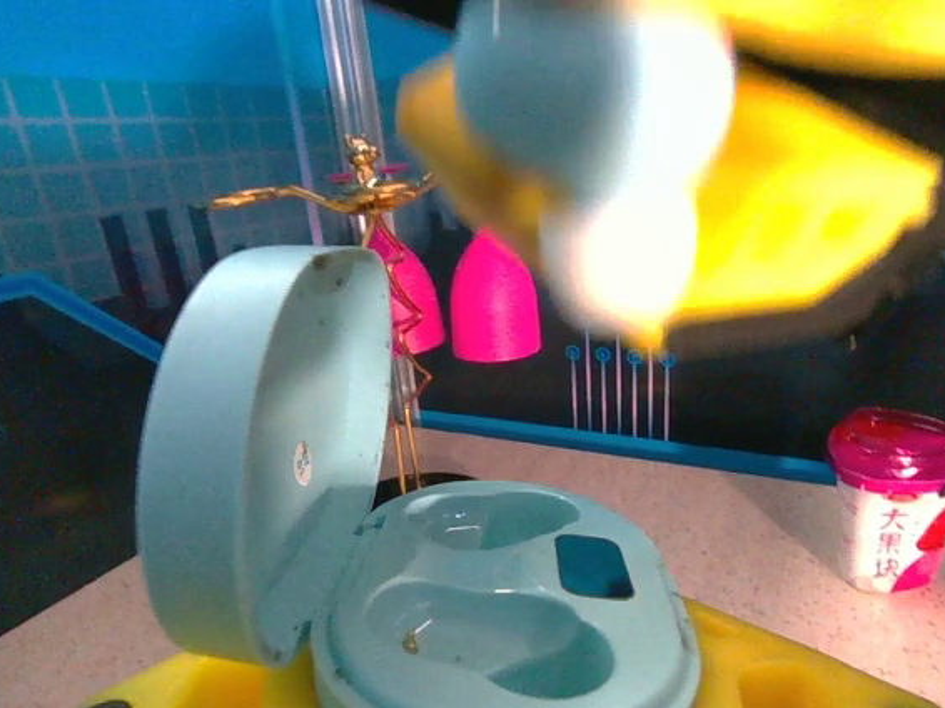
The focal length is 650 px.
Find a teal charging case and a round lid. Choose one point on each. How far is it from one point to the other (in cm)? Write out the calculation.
Teal charging case: pixel (498, 635), depth ≈ 6.9 cm
Round lid: pixel (274, 458), depth ≈ 6.9 cm
Difference in the image plane ≈ 3.0 cm
Depth difference = 6.9 - 6.9 = 0.0 cm
Straight-line distance = √(difference in the image plane² + depth difference²) = √(3.0² + 0.0²) = 3.0 cm
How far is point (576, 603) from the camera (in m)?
0.069
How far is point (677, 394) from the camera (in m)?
0.710
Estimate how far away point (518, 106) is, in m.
0.047
